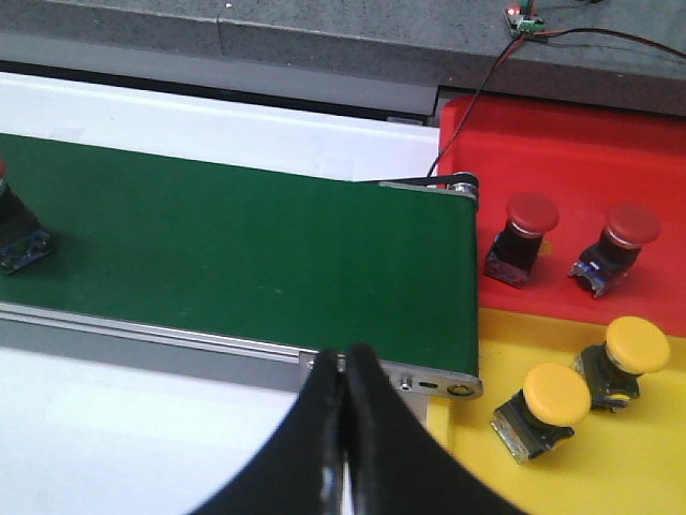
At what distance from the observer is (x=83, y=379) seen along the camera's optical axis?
0.382m

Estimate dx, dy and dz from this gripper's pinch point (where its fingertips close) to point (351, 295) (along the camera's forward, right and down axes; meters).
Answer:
(0.231, 0.002, 0.001)

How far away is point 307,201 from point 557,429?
22.9 cm

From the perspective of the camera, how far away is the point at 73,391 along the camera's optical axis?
0.377m

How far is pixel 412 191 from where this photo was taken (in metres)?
0.408

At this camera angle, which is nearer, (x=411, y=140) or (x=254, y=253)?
(x=254, y=253)

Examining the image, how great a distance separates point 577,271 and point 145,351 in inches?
13.58

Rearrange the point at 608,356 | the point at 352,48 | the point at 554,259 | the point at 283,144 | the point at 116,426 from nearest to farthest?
the point at 608,356 → the point at 116,426 → the point at 554,259 → the point at 352,48 → the point at 283,144

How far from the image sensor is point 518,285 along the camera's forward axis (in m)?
0.432

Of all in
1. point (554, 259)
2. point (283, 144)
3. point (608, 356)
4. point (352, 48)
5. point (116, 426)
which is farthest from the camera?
point (283, 144)

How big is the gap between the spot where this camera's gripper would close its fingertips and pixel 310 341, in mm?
213

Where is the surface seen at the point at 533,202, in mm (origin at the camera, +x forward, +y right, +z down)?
(393, 139, -33)

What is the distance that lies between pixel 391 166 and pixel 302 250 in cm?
19.2

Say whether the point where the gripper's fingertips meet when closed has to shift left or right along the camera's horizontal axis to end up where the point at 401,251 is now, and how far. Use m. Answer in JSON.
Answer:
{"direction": "right", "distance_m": 0.038}

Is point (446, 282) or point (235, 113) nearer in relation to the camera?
point (446, 282)

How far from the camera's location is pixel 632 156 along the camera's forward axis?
535mm

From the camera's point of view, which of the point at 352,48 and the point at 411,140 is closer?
the point at 352,48

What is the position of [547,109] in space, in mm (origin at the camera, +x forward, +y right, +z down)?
(525, 199, -135)

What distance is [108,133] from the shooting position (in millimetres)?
547

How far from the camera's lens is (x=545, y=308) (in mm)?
390

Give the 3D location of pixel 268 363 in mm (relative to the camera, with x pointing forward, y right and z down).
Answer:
(386, -57, 86)

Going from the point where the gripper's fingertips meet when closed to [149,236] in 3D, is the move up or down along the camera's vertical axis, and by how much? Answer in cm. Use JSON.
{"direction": "up", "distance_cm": 3.9}

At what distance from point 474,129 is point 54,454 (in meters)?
0.463

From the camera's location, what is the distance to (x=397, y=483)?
66 mm

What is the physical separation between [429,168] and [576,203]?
5.56 inches

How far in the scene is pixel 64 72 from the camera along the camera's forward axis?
2.005 ft

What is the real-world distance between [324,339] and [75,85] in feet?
1.512
